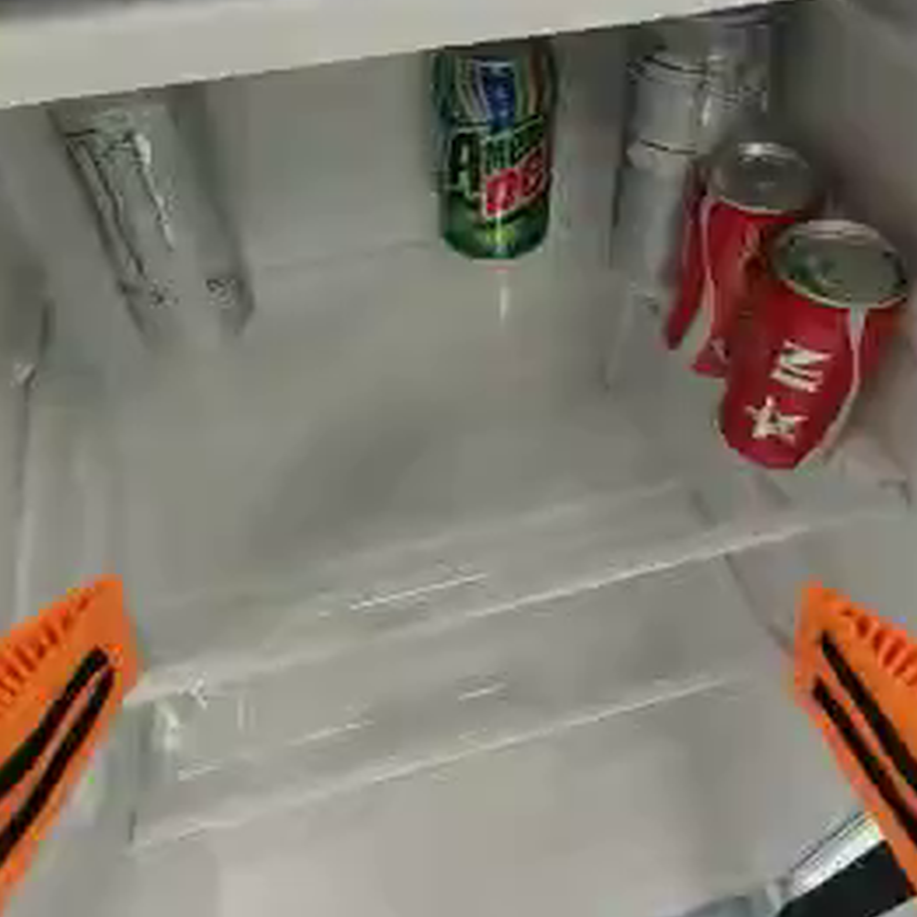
**Suppose the green can at [495, 92] leans over sideways onto the red can at [824, 306]. Which side of the green can at [495, 92] should be propped, left or right, camera's view?**
Right.

**Starting at the middle of the photo, does the path to the red can at [824, 306] head towards or away from the left border?**
Away from.

**Suppose the tall silver can at [131, 145] and the green can at [495, 92] trade spots. Would the tall silver can at [131, 145] then be the one farther left in the image?**
No.

